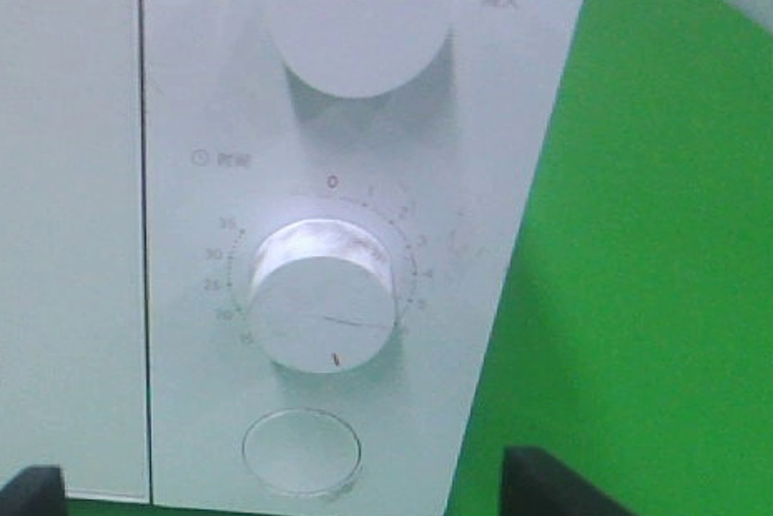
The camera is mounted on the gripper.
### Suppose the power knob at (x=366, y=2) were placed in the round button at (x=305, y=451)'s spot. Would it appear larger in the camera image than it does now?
no

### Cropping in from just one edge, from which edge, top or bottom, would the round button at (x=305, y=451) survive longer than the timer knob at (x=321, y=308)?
top

